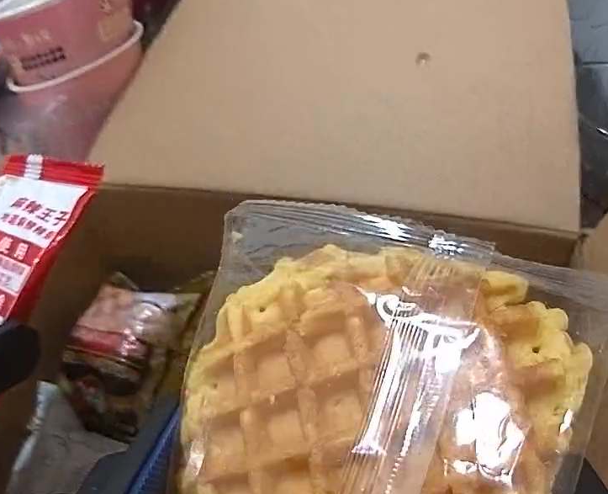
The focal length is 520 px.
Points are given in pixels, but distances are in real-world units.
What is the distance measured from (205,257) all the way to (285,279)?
5.54 inches

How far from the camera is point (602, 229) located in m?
0.153

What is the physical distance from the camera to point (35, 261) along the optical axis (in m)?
0.139

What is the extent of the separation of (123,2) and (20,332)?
19.8cm

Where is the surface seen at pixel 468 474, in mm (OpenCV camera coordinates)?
(27, 37, 76)

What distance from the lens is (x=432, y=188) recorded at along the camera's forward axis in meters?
0.191

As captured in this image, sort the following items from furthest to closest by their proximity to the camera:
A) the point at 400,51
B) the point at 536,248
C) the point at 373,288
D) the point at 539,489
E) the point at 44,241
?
the point at 400,51 > the point at 536,248 > the point at 44,241 > the point at 373,288 > the point at 539,489

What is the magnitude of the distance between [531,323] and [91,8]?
0.248 metres

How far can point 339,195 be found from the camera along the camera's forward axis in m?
0.200

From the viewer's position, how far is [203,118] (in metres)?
0.238

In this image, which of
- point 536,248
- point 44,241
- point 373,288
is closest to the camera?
point 373,288

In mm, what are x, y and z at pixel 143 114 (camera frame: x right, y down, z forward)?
(-83, -68, 251)

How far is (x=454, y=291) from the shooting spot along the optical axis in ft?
0.310

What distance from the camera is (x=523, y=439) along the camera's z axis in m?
0.077

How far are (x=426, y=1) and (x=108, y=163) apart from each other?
0.587 ft

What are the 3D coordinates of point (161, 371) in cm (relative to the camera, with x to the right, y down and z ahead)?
(-6.5, 5.6, 22.4)

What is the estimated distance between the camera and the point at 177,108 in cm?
24.7

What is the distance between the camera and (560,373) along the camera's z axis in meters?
0.081

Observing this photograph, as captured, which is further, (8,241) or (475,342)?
(8,241)

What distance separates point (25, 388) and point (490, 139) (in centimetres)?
23.3

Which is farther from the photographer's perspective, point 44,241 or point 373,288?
point 44,241

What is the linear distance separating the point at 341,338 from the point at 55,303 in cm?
19.2

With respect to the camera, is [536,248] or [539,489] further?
[536,248]
